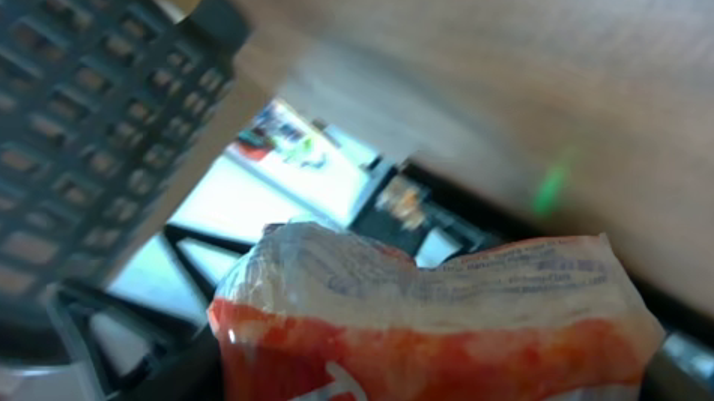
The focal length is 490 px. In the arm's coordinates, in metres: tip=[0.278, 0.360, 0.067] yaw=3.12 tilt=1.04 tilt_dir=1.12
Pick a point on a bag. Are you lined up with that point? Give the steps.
Bag: at (513, 332)
Spot straight below the gripper: (626, 32)
Error right in the picture ≈ 0.008 m (as if seen from straight overhead; perspective puts the point's pixel left of the landing spot)
Error up in the picture ≈ 0.031 m (as if seen from straight overhead; perspective puts the point's pixel below the landing spot)
Picture right, in the arm's axes = (cos(yaw), sin(yaw)) = (cos(3.12), sin(3.12)) = (-1.000, 0.022)
Picture up, in the arm's axes = (-sin(yaw), cos(yaw)) = (-0.022, -1.000)
Move = error right × picture right + error up × picture up = 0.008 × (-1.000, 0.022) + 0.031 × (-0.022, -1.000) = (-0.009, -0.031) m
Goal = tip + move = (0.278, 0.360) + (-0.009, -0.031) = (0.269, 0.329) m
Length of the move = √((-0.009)² + (-0.031)²) = 0.032 m
Lined up (within 0.02 m)? 0.032 ≥ 0.02, so no
